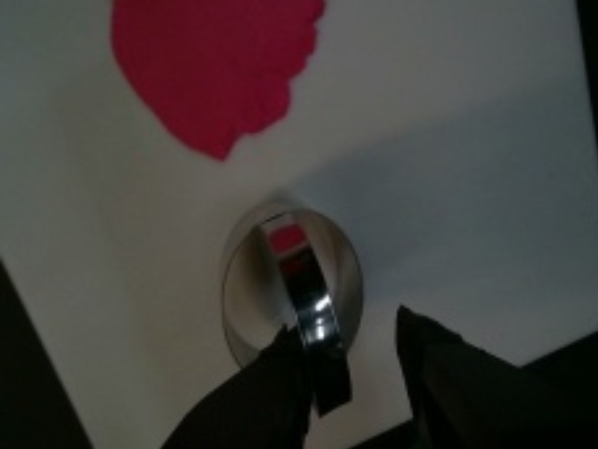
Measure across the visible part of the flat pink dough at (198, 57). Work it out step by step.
Actual size ~ 7.7 cm
Endpoints: (116, 57), (306, 57)
Size in the image = 306 - 116 = 190 px
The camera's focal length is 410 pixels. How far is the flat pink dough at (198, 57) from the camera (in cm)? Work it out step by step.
Depth = focal length * actual size / size in the image = 410 * 7.7 / 190 = 16.6 cm
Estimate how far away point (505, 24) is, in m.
0.169
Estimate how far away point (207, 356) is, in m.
0.190
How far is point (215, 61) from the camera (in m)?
0.165
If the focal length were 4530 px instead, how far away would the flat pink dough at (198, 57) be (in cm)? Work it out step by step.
Depth = focal length * actual size / size in the image = 4530 * 7.7 / 190 = 183.6 cm
